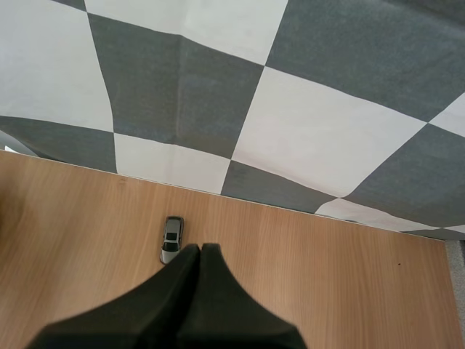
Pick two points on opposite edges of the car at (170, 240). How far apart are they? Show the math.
Real span: about 2.4 cm
Endpoints: (163, 239), (181, 242)
Span in pixels = sqrt((181 - 163)^2 + (242 - 239)^2) = 18 px
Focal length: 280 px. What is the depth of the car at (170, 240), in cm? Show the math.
Distance = focal length * real span / span in pixels = 280 * 2.4 / 18 = 37.3 cm
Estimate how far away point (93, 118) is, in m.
0.345
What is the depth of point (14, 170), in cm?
39.2
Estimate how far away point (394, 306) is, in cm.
42.4
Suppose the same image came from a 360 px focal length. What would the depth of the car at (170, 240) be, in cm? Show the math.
Distance = focal length * real span / span in pixels = 360 * 2.4 / 18 = 48.0 cm
